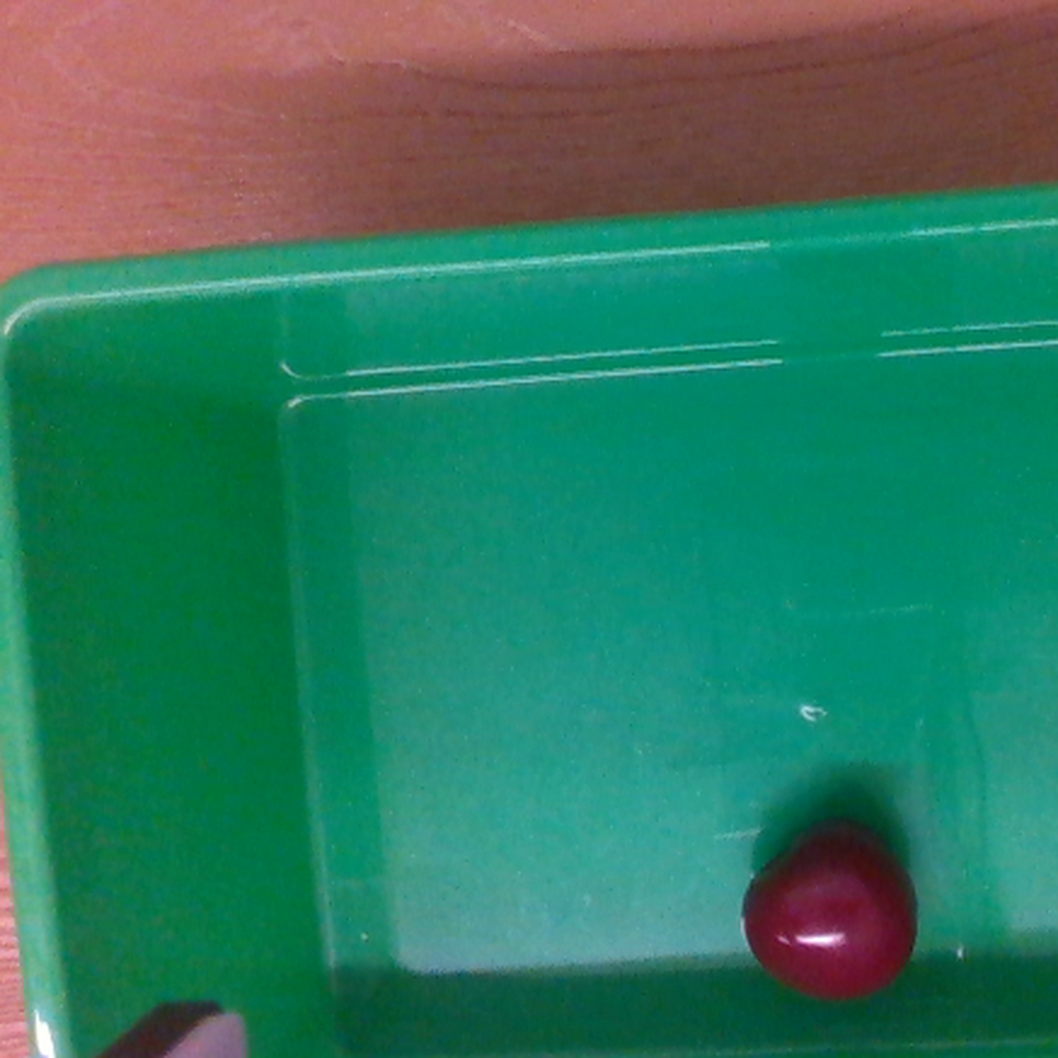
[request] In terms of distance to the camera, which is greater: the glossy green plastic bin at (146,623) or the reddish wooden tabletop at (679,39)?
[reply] The reddish wooden tabletop.
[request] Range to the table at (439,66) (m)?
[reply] Approximately 0.478 m.
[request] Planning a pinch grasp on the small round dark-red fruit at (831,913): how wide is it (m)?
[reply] Approximately 0.054 m.
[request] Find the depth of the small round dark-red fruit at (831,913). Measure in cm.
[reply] Approximately 44.3 cm.
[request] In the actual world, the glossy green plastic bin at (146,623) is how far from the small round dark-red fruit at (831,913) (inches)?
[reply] Approximately 8.4 in.
